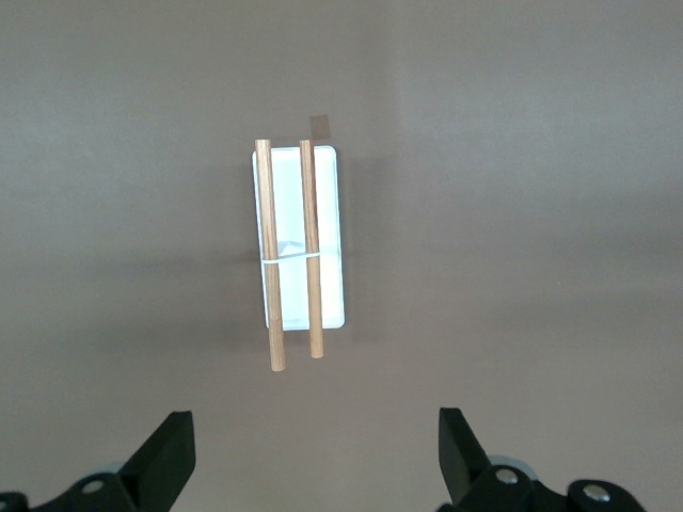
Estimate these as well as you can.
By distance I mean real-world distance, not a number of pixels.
Distance from the spot at pixel column 40, row 77 to the spot at pixel column 381, row 329? A rough figure will do. Tell me briefly.
Answer: Estimated: 535 mm.
Distance from the spot at pixel column 381, row 89 to the spot at pixel column 107, row 436? A rough figure will do. Tell me briefly.
Answer: Estimated: 612 mm.
Distance from the spot at pixel column 264, row 52 to the spot at pixel column 32, row 299? A rough figure will do. Tell me briefly.
Answer: Estimated: 447 mm.
What's the difference between how far the spot at pixel column 423, row 428 is and how far the spot at pixel column 381, row 89 is from the camera? A rough figure will do. Tell me briefly.
Answer: 85 mm more distance.
Where along the depth axis is the spot at pixel column 381, row 329, counting from the camera? A rough figure will do. Tell me briefly.
Answer: It's roughly 572 mm from the lens.
Let me know the depth of the spot at pixel column 264, row 52. A rough figure will do. Tell me briefly.
Answer: It's roughly 505 mm from the lens.
